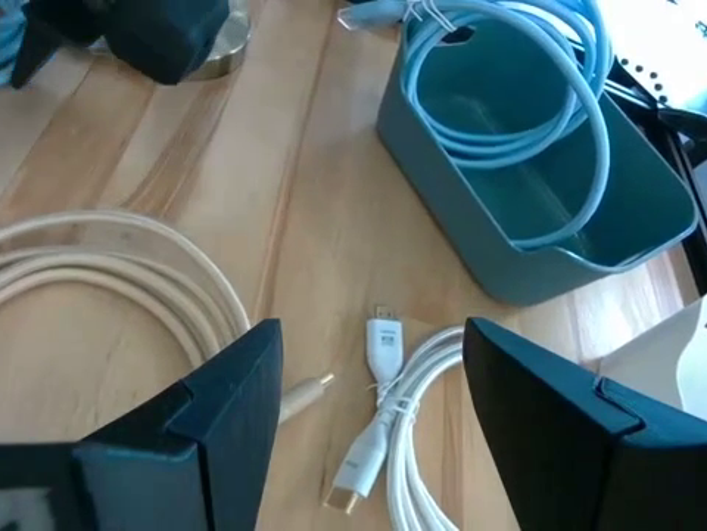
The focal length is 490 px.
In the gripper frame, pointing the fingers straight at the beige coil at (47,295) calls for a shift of 15cm left and 4cm down.
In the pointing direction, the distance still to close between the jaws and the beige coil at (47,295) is 11cm.
